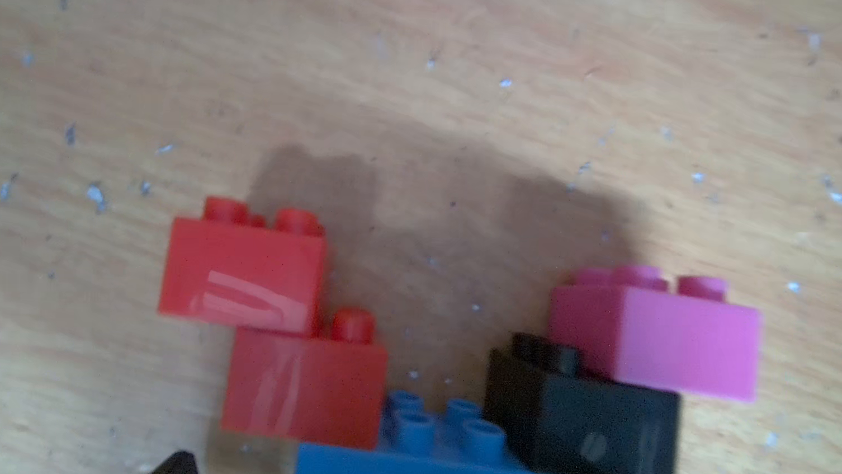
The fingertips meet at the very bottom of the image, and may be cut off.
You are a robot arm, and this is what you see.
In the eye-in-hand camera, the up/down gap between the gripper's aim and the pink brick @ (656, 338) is 36 mm up.
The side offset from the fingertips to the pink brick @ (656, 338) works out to 62 mm right.
